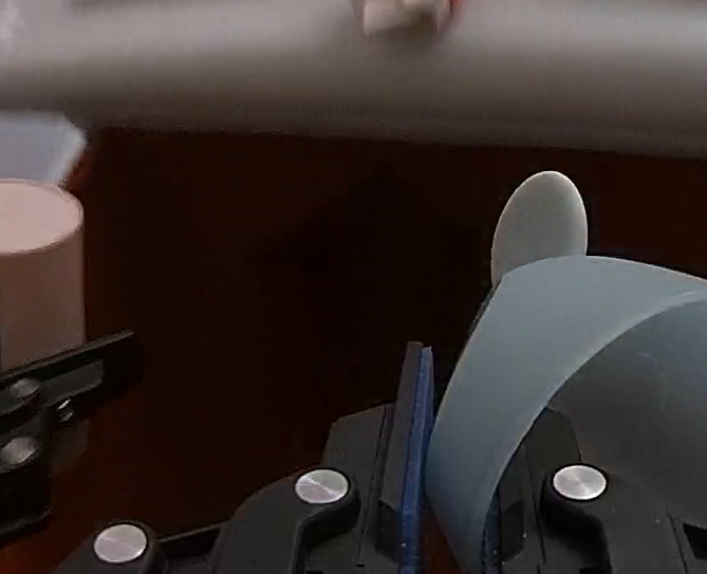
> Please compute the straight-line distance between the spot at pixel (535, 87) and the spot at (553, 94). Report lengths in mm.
6
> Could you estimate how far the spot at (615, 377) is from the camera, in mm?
134
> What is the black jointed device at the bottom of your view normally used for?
It is used for gripping and holding objects.
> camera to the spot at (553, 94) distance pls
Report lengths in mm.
176
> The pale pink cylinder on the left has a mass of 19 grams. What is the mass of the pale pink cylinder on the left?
The pale pink cylinder has a mass of 19 grams.
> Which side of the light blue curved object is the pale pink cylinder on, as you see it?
On its left
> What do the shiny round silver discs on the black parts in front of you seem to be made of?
Metal
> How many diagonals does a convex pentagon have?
A convex pentagon has five diagonals.
